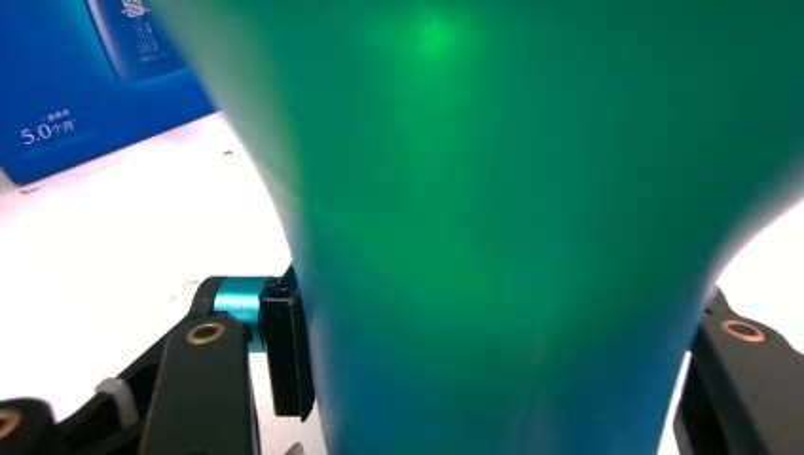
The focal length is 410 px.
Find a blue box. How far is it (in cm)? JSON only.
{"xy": [101, 88], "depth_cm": 31.0}
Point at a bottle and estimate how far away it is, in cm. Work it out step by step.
Location: (143, 57)
Endpoints: (104, 46), (157, 25)
Apparent size = sqrt((157 - 104)^2 + (46 - 25)^2) = 57 px
Real size ≈ 4.2 cm
Distance = focal length * real size / apparent size = 410 * 4.2 / 57 = 30.2 cm
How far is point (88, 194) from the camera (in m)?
0.281
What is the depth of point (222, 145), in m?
0.328
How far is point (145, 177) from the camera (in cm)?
29.5
